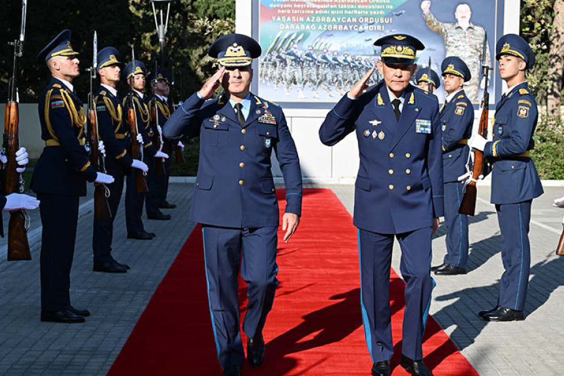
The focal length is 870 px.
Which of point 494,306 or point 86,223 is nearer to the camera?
point 494,306

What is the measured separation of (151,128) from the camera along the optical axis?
12984 millimetres

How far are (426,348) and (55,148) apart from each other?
3555 mm

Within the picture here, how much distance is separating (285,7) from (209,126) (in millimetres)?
15889

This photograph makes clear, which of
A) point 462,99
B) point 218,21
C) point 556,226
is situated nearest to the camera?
point 462,99

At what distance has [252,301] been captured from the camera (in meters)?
5.88

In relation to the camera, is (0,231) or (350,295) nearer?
(0,231)

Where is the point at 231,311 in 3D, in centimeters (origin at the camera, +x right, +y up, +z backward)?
(-33, -82, -575)

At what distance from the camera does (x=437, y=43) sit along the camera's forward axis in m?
20.9

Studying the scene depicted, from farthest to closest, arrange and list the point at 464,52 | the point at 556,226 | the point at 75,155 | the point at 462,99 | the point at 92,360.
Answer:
the point at 464,52 > the point at 556,226 > the point at 462,99 > the point at 75,155 > the point at 92,360

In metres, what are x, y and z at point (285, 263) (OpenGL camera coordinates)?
(0.04, -0.91, -10.54)

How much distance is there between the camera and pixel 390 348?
5.90 metres

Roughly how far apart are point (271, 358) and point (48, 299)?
222cm

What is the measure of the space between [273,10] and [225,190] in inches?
629

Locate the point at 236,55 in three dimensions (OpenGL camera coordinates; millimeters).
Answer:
(-294, 851, -5640)

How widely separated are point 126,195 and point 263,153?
6.62 meters

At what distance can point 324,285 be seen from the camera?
360 inches

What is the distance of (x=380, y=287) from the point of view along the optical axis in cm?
587

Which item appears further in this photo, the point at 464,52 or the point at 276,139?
the point at 464,52

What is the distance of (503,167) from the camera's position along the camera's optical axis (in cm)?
771

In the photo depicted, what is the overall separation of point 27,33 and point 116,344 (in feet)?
84.2

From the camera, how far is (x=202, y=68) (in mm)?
38592

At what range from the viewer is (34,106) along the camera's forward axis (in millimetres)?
29100
